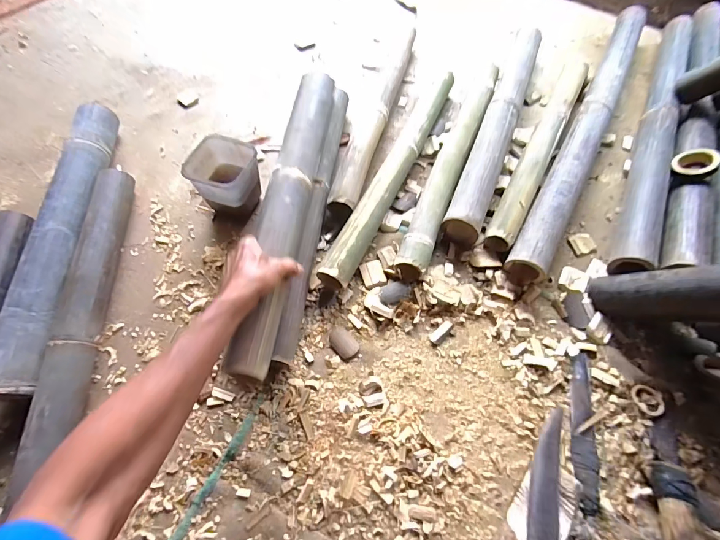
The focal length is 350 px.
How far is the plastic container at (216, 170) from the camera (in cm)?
70.8
